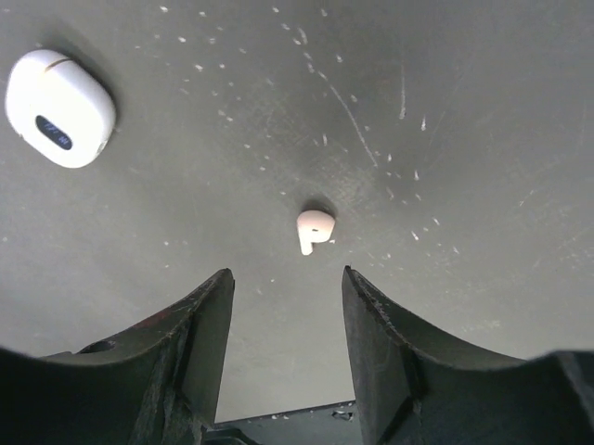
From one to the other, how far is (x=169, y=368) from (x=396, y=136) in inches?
4.57

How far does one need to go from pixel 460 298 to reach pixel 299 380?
16.5 centimetres

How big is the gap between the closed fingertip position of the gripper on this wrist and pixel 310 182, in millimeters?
46

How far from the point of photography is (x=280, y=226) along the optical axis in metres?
0.19

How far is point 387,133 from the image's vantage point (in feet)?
0.47

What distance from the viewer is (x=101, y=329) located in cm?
35.5

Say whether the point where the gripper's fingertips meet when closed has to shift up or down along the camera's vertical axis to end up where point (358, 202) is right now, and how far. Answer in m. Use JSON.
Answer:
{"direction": "up", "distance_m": 0.031}

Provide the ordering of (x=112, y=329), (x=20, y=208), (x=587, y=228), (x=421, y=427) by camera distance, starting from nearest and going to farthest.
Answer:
(x=421, y=427) < (x=587, y=228) < (x=20, y=208) < (x=112, y=329)

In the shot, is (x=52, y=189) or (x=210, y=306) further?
(x=52, y=189)

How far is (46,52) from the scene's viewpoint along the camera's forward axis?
15.4 centimetres

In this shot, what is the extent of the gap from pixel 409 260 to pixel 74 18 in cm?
18.7

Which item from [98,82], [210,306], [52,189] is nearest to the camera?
[210,306]

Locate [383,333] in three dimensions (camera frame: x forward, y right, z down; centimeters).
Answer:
(8.3, 2.0, 2.5)

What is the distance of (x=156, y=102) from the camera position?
0.17m

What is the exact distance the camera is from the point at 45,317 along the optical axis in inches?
14.95

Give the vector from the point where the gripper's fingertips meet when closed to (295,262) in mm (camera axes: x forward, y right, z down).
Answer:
(59, 3, 1)

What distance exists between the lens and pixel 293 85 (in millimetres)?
143

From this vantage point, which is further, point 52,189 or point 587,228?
point 52,189

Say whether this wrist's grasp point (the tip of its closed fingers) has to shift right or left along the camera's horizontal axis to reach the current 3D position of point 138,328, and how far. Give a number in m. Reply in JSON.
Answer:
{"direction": "left", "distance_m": 0.034}

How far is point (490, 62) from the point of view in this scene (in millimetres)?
118

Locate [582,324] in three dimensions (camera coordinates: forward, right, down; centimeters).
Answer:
(17.4, 13.8, 4.8)

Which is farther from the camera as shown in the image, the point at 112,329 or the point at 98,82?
the point at 112,329

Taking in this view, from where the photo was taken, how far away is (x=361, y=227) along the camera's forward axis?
0.18m

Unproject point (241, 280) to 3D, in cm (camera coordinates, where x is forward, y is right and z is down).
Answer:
(23.5, -3.5, 3.5)

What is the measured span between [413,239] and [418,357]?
0.380 ft

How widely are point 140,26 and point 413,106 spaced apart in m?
0.11

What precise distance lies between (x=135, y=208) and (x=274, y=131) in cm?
11.3
